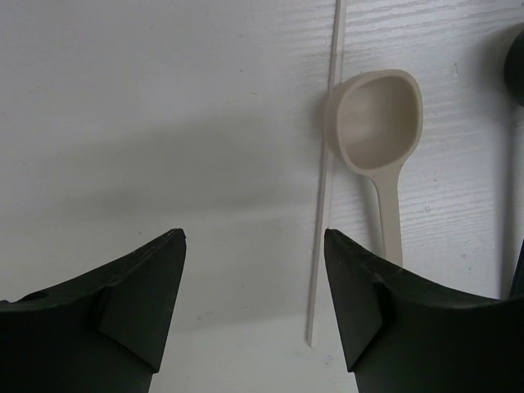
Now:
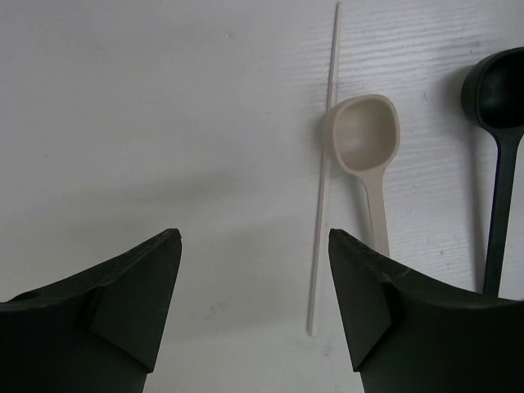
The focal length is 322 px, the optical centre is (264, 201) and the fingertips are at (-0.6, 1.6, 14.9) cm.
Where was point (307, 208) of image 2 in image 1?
[304, 209]
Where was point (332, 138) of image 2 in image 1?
[336, 129]
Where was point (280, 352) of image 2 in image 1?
[276, 361]
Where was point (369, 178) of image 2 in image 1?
[381, 177]
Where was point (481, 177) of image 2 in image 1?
[518, 168]
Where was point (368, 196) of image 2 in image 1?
[379, 198]
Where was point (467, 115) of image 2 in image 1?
[513, 93]
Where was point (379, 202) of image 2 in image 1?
[393, 205]
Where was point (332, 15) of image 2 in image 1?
out of view
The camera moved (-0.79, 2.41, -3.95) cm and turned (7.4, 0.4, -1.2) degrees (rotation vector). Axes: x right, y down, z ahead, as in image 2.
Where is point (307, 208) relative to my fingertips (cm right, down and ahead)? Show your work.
Same point in image 1: (304, 209)
Lens distortion: small
With the camera's turn undone = (304, 209) rotated by (-7.4, -0.4, 1.2) degrees = (302, 252)
Parallax in y = 252 − 208 = 44 px
Pixels from centre = 252 − 201 = 51 px
Depth = (focal length × move down − pixels from centre × move ahead) ÷ parallax = (322 × 2.41 − 51 × (-3.95)) ÷ 44 = (776.02 − (-201.45)) ÷ 44 = 977.47 ÷ 44 = 22.2 cm
Right of the camera = (x − centre x) × depth ÷ focal length = (307 − 264) × 22.2 ÷ 322 = 3.0 cm
Down from the camera = (y − centre y) × depth ÷ focal length = (208 − 201) × 22.2 ÷ 322 = 0.5 cm
From the fingertips = (right, down, depth) − fingertips = (3.0, 0.5, 22.2) − (-0.6, 1.6, 14.9) = (3.6, -1.1, 7.3) cm
Would closing now pinch that exact spot? no
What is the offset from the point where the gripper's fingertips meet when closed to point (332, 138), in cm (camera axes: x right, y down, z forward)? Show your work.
Same point in image 1: (336, 129)
Lens distortion: small
With the camera's turn undone = (336, 129) rotated by (-7.4, -0.4, 1.2) degrees = (333, 173)
Parallax in y = 173 − 138 = 35 px
Pixels from centre = 173 − 201 = -28 px
Depth = (focal length × move down − pixels from centre × move ahead) ÷ parallax = (322 × 2.41 − (-28) × (-3.95)) ÷ 35 = (776.02 − 110.6) ÷ 35 = 665.42 ÷ 35 = 19.0 cm
Right of the camera = (x − centre x) × depth ÷ focal length = (332 − 264) × 19.0 ÷ 322 = 4.0 cm
Down from the camera = (y − centre y) × depth ÷ focal length = (138 − 201) × 19.0 ÷ 322 = -3.7 cm
From the fingertips = (right, down, depth) − fingertips = (4.0, -3.7, 19.0) − (-0.6, 1.6, 14.9) = (4.6, -5.3, 4.1) cm
Would closing now pinch that exact spot? no
